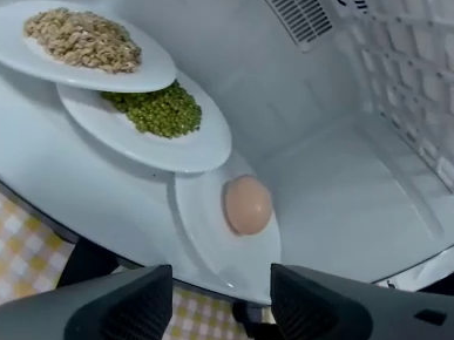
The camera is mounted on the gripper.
How about the egg, does it exceed 0.02m across? Answer yes or no.

yes

Looking at this photo, what's the depth of the egg? Tell me briefly.

The camera depth at the egg is 0.148m.

